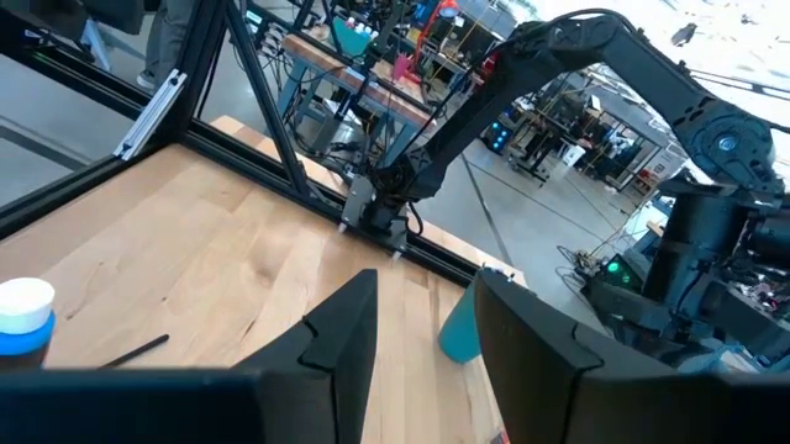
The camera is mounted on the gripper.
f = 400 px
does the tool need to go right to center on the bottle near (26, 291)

no

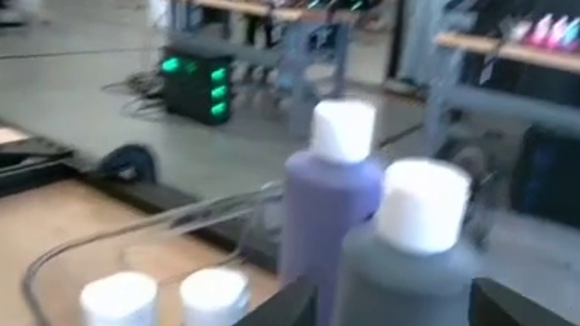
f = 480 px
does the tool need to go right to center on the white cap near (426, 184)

yes

